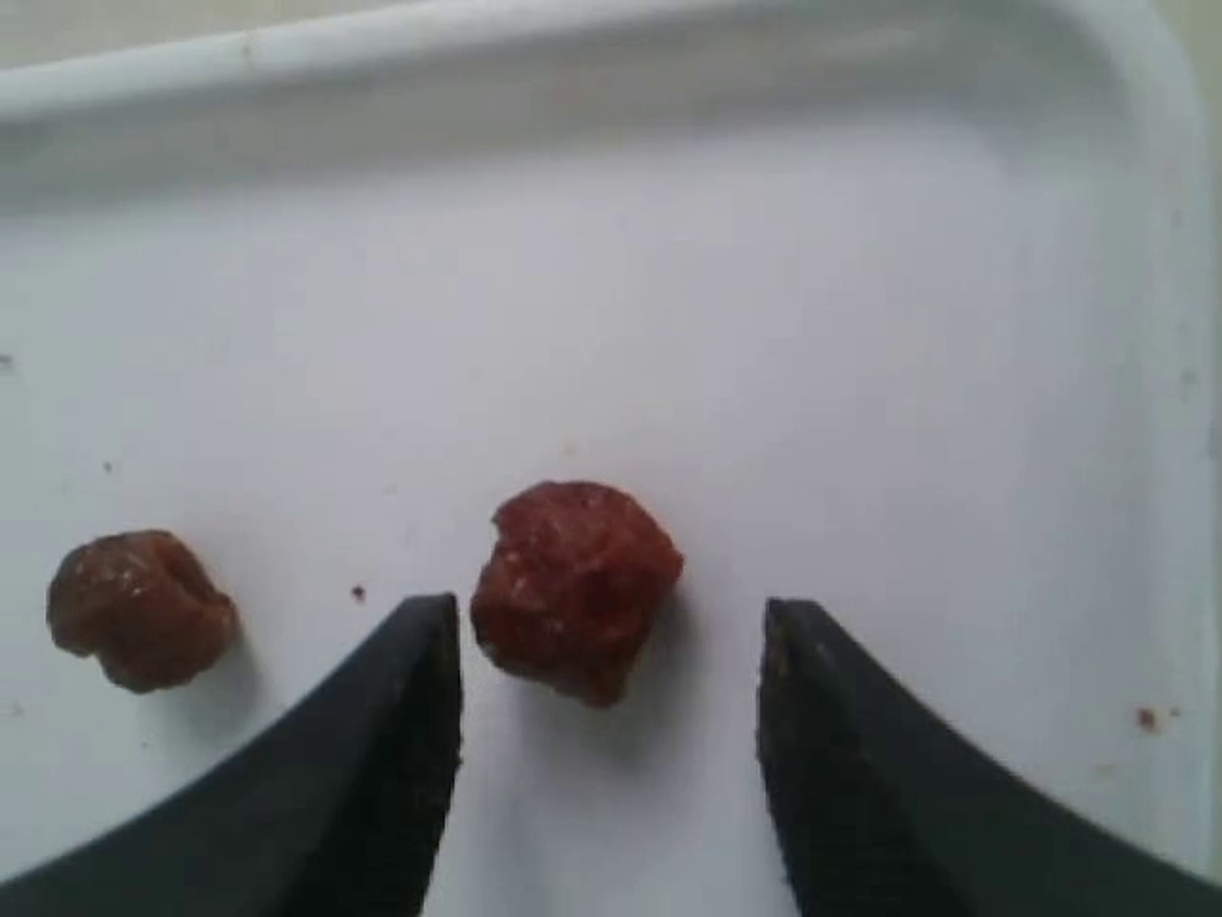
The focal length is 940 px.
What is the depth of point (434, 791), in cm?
11.1
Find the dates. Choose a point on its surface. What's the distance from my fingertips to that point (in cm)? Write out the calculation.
Where the fingertips would meet: pixel (620, 666), depth: about 12.0 cm
Dates: pixel (571, 587), depth: about 11.8 cm
Forward = object depth - fingertip depth = 11.8 - 12.0 = -0.2 cm
Right of the fingertips: about -0.6 cm
Down from the fingertips: about -1.0 cm
Straight-line distance = sqrt(forward^2 + right^2 + down^2) = sqrt((-0.2)^2 + (-0.6)^2 + (-1.0)^2) = 1.2 cm
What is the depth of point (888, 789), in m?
0.077
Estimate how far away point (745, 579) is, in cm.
13.3
